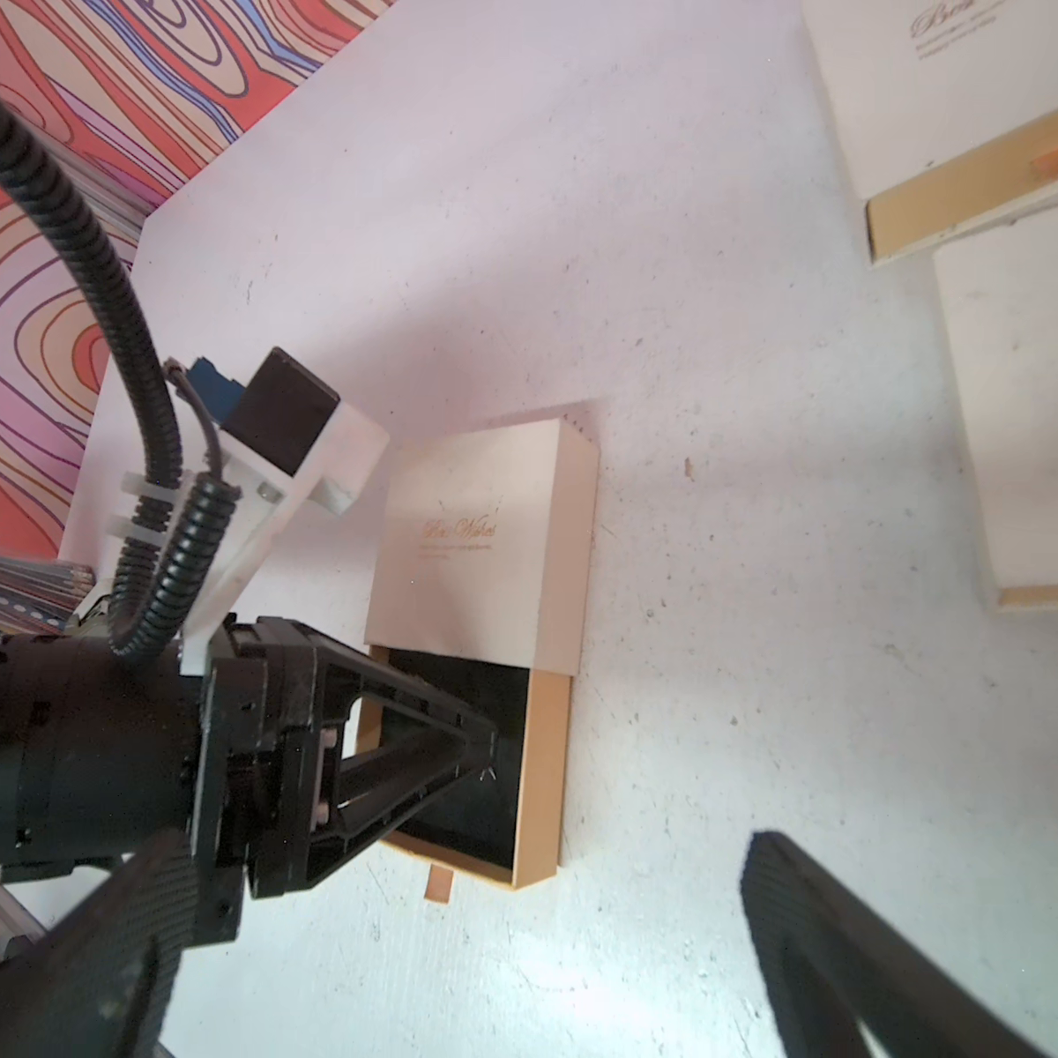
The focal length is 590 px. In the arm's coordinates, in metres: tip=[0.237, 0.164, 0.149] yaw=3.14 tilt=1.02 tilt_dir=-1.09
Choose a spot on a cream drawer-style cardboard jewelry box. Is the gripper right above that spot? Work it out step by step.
Cream drawer-style cardboard jewelry box: at (477, 542)
Spot straight below the gripper: (723, 827)
Offset right in the image ≈ -0.077 m
Offset up in the image ≈ 0.102 m
Image right, in the arm's axes = (cos(yaw), sin(yaw)) = (cos(3.14), sin(3.14)) = (-1.000, 0.002)
Image up, in the arm's axes = (-sin(yaw), cos(yaw)) = (-0.002, -1.000)
Move = offset right * image right + offset up * image up = -0.077 * (-1.000, 0.002) + 0.102 * (-0.002, -1.000) = (0.077, -0.102) m
Goal = tip + move = (0.237, 0.164) + (0.077, -0.102) = (0.314, 0.062) m
Length of the move = sqrt(0.077^2 + (-0.102)^2) = 0.128 m
Lined up (within 0.02 m)? 0.128 >= 0.02, so no
